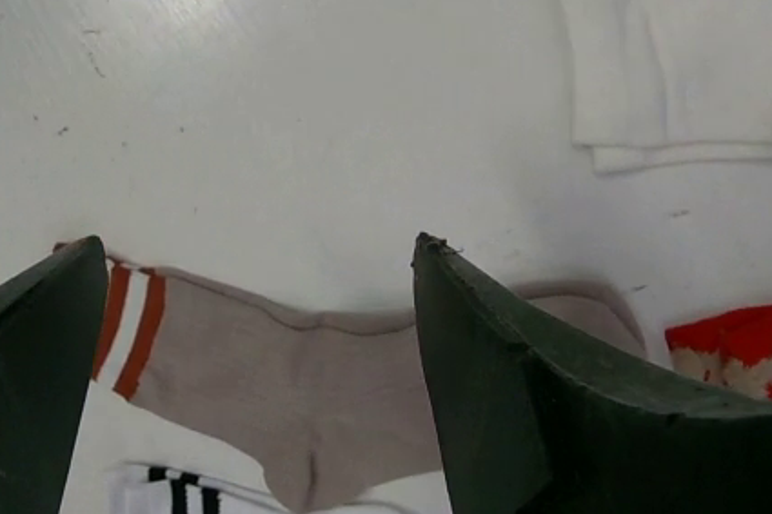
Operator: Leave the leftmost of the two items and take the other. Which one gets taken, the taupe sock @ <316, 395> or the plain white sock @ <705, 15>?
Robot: the plain white sock
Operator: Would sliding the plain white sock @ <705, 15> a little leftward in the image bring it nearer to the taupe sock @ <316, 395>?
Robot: yes
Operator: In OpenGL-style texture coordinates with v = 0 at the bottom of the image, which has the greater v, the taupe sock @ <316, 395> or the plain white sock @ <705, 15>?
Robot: the plain white sock
